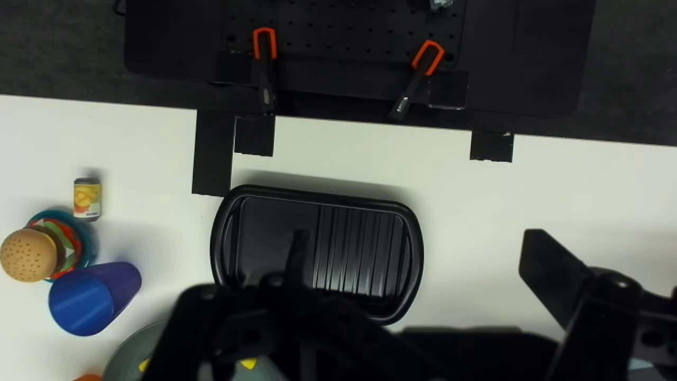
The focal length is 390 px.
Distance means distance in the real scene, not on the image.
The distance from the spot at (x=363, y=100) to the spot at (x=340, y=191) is 0.132 metres.
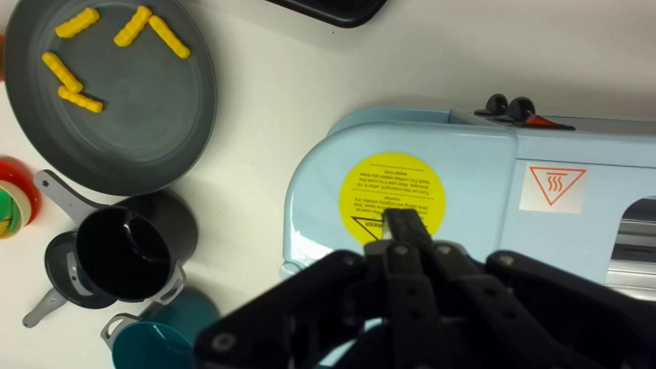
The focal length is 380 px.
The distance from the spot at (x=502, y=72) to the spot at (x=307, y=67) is 0.211 metres.
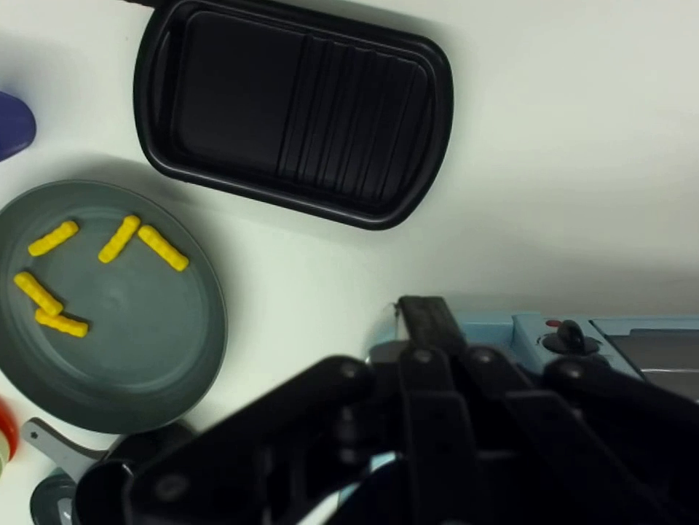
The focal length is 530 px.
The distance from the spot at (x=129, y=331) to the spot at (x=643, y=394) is 0.496 metres.
